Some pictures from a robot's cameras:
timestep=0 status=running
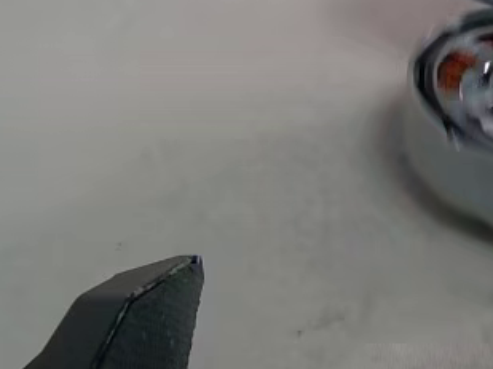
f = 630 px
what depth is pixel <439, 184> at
0.181 m

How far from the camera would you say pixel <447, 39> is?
0.196 m

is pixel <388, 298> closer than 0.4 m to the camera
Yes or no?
yes

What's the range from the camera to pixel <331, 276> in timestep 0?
0.179 m

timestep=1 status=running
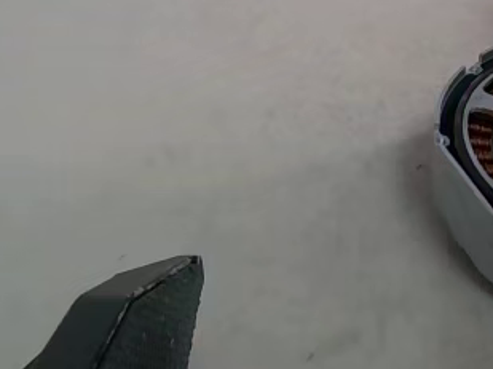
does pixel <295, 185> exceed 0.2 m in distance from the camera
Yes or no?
no

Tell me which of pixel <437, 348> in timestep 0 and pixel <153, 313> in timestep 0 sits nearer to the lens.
pixel <153, 313> in timestep 0

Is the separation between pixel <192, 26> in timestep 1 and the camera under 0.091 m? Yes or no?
no

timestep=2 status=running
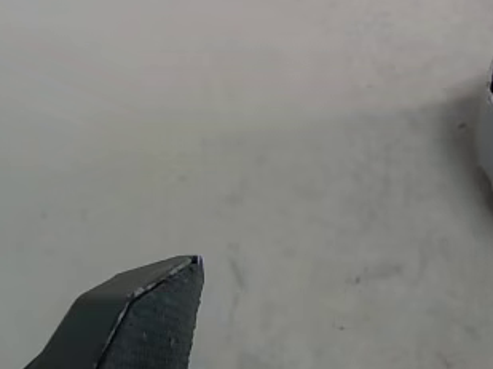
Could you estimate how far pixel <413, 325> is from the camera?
0.135 m

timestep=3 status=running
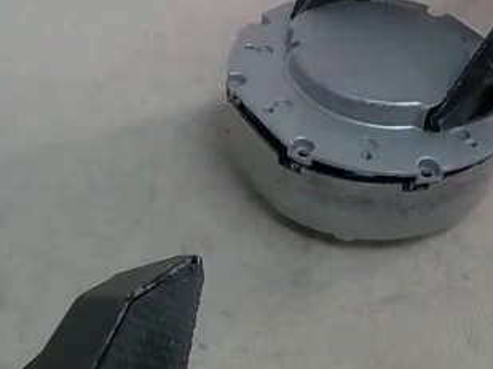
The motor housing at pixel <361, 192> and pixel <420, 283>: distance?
0.029 m

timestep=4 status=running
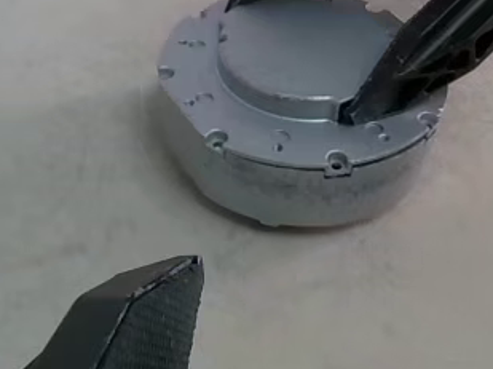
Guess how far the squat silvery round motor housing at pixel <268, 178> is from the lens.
0.167 m

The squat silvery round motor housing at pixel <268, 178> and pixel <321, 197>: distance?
0.015 m

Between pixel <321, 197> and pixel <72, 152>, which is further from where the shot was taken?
pixel <72, 152>

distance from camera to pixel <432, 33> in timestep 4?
0.164 m

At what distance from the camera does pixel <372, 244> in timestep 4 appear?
0.176 m

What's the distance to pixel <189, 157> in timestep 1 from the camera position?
0.181 m

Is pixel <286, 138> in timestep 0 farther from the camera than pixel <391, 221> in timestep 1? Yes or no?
yes

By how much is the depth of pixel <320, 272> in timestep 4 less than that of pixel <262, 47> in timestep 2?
0.037 m

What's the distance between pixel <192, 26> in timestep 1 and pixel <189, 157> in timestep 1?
0.065 m

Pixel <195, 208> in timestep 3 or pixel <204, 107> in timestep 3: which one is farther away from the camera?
pixel <204, 107> in timestep 3

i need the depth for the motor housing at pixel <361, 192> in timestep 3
0.157 m

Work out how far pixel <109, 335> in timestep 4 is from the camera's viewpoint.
0.071 m

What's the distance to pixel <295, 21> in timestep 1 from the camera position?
0.221 m

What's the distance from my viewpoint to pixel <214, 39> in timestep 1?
0.220 m

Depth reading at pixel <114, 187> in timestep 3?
0.186 m

